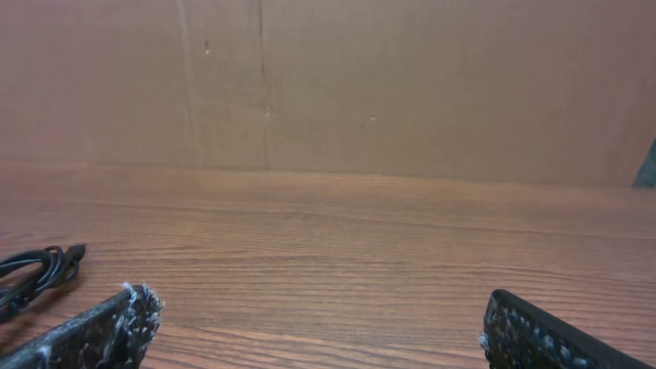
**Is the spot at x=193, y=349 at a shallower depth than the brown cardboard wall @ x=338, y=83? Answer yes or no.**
Yes

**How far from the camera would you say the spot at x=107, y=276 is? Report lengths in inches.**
Around 14.7 inches

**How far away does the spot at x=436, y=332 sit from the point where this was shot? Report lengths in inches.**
Around 12.2 inches

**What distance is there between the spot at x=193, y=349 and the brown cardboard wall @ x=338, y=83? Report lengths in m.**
Around 0.449 metres

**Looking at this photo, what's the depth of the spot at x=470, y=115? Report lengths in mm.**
Around 574 millimetres

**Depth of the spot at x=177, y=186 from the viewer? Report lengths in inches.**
Around 23.1 inches

